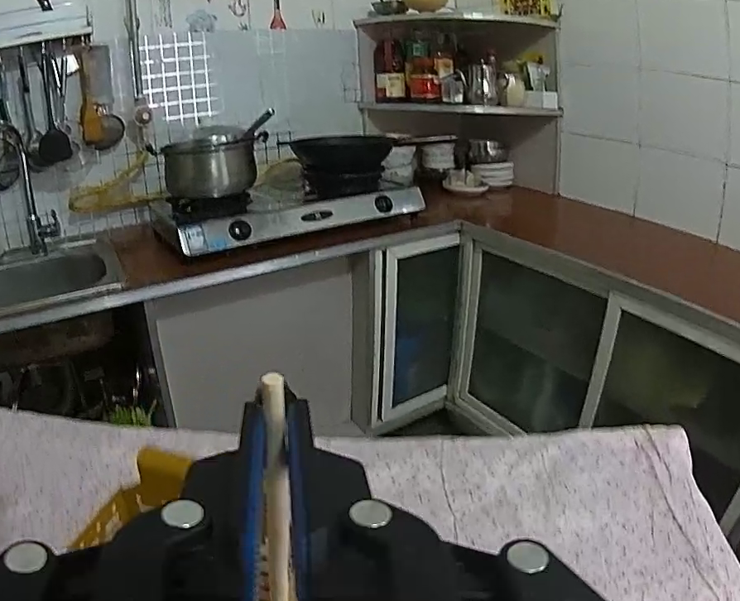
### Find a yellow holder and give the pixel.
(156, 484)

